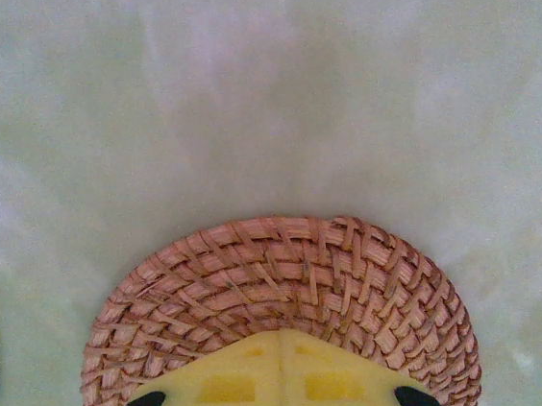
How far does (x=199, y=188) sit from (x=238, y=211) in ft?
0.035

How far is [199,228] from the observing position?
90mm

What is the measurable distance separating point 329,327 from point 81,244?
0.064m

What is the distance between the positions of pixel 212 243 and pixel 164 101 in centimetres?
3.4

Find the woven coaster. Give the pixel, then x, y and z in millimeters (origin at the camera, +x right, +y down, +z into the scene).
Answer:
[280, 278], at (2, 18, 89)

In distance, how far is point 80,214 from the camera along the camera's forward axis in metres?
0.088

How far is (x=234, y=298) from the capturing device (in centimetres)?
9.0

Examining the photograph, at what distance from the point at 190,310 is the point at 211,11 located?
6.8 cm

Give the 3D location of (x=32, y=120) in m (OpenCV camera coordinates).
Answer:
(-0.052, -0.018, 0.081)

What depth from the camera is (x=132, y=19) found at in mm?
76

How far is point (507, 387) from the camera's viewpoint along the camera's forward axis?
10.6 centimetres

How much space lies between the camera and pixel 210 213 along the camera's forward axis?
0.291ft

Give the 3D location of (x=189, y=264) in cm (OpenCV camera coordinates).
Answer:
(-1.9, 1.5, 8.9)

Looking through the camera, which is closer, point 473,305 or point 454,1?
point 454,1

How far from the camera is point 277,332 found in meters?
0.088

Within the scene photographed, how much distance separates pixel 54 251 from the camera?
0.300ft
